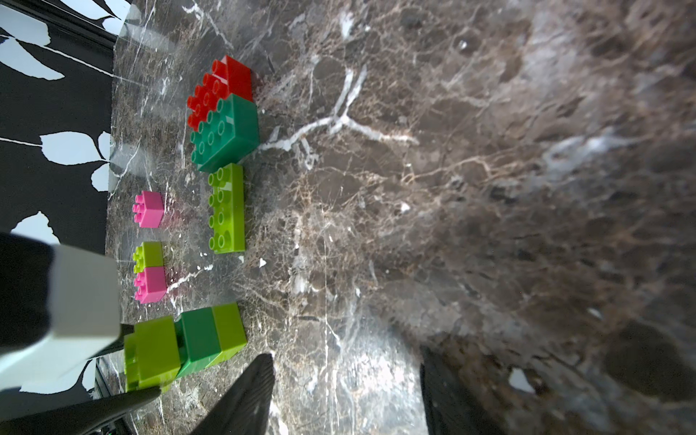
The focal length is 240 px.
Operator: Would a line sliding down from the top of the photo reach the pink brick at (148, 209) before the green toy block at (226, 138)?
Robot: no
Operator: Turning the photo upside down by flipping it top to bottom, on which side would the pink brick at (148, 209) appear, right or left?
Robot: left
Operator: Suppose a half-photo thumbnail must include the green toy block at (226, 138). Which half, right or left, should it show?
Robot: left
